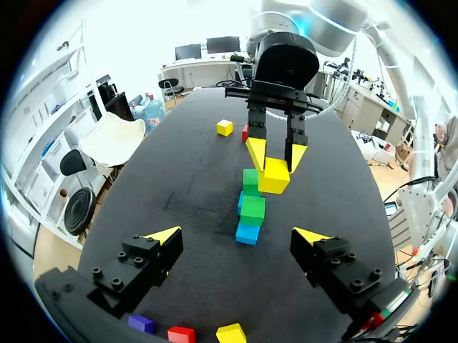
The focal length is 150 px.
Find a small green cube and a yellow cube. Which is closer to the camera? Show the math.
Small green cube: at (253, 206), depth ≈ 19.4 cm
Yellow cube: at (274, 178), depth ≈ 16.4 cm
Comparison: 16.4 < 19.4
Answer: yellow cube
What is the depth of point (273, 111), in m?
0.489
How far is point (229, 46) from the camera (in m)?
2.016
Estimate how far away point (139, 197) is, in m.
0.267
